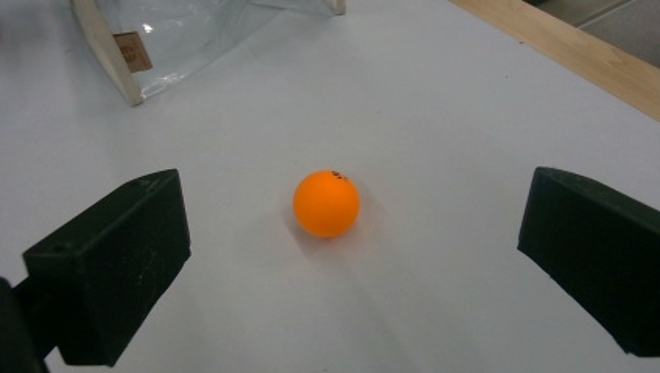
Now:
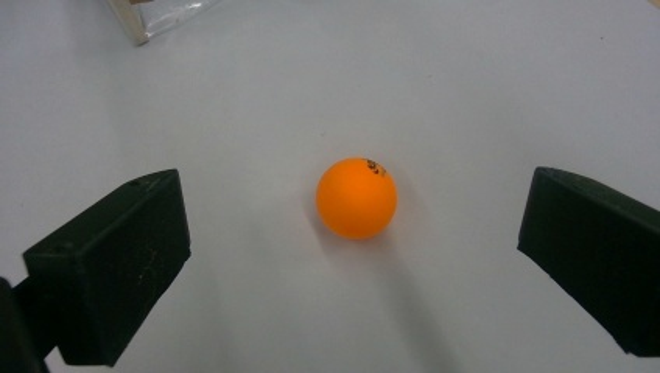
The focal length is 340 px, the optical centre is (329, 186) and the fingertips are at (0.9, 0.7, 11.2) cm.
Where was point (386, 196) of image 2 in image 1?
[350, 196]
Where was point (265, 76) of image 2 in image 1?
[244, 122]
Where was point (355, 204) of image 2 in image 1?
[325, 203]
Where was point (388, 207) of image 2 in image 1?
[353, 206]
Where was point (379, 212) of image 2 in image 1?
[345, 209]
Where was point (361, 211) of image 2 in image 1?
[331, 209]
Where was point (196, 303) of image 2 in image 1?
[191, 308]
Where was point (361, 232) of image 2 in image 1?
[333, 229]
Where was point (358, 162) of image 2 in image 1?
[324, 172]
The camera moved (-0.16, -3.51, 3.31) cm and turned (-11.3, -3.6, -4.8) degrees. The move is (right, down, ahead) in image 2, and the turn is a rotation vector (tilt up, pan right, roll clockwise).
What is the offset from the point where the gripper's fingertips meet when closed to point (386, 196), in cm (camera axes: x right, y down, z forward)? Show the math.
In image 1: (350, 196)
Lens distortion: small
With the camera's turn undone = (350, 196) rotated by (11.3, 3.6, 4.8) degrees = (374, 131)
Disparity in y = 131 - 196 = -65 px
Pixels from centre = 131 - 186 = -55 px
Depth = (focal length · move down - pixels from centre · move ahead) / disparity = (340 · (-3.51) - (-55) · 3.31) / (-65) = (-1193.4 - (-182.05)) / (-65) = -1011.35 / (-65) = 15.6 cm
Right of the camera = (x - centre x) · depth / focal length = (386 - 329) · 15.6 / 340 = 2.6 cm
Down from the camera = (y - centre y) · depth / focal length = (196 - 186) · 15.6 / 340 = 0.5 cm
From the fingertips = (right, down, depth) - fingertips = (2.6, 0.5, 15.6) - (0.9, 0.7, 11.2) = (1.7, -0.2, 4.4) cm
Between the fingers? no
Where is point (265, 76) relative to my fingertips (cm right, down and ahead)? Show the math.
In image 1: (244, 122)
Lens distortion: small
With the camera's turn undone = (244, 122) rotated by (11.3, 3.6, 4.8) degrees = (271, 44)
Disparity in y = 44 - 76 = -32 px
Pixels from centre = 44 - 186 = -142 px
Depth = (focal length · move down - pixels from centre · move ahead) / disparity = (340 · (-3.51) - (-142) · 3.31) / (-32) = (-1193.4 - (-470.02)) / (-32) = -723.38 / (-32) = 22.6 cm
Right of the camera = (x - centre x) · depth / focal length = (265 - 329) · 22.6 / 340 = -4.3 cm
Down from the camera = (y - centre y) · depth / focal length = (76 - 186) · 22.6 / 340 = -7.3 cm
From the fingertips = (right, down, depth) - fingertips = (-4.3, -7.3, 22.6) - (0.9, 0.7, 11.2) = (-5.2, -8.0, 11.4) cm
Between the fingers? no
